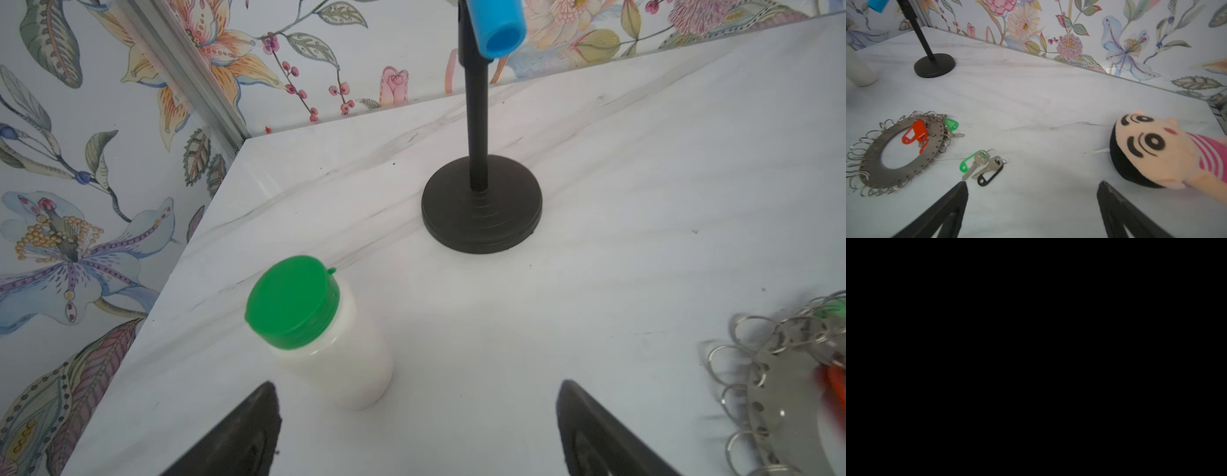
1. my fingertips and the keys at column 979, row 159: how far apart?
7.2in.
